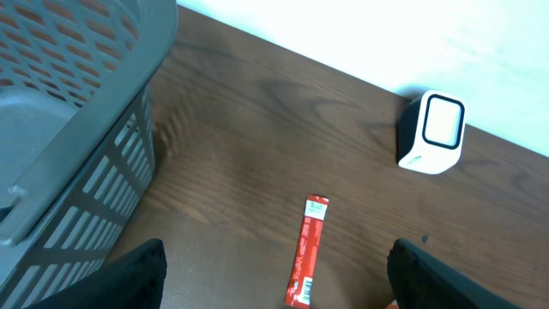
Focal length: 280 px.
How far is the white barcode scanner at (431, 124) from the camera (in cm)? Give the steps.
Actual size ≈ 13.9 cm
Endpoints: (423, 172), (437, 91)
Size in pixels = sqrt((437 - 423)^2 + (172 - 91)^2) = 82 px
Depth = focal length * actual size / size in pixels = 280 * 13.9 / 82 = 47.5 cm
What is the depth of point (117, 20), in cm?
20.4
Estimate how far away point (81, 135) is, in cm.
12.4
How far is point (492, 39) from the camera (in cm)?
41.4
